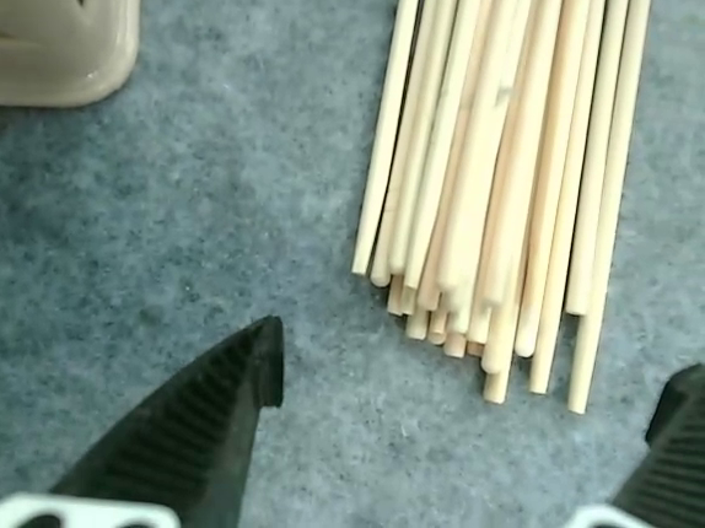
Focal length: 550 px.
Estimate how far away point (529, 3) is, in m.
0.153
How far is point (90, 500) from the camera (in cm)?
7.5
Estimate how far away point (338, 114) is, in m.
0.158
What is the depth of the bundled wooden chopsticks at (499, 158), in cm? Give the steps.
Actual span ~ 7.3 cm
Endpoints: (375, 139), (625, 178)
Apparent span = sqrt((625 - 375)**2 + (178 - 139)**2) = 253 px
Distance = focal length * actual span / apparent span = 550 * 7.3 / 253 = 15.9 cm
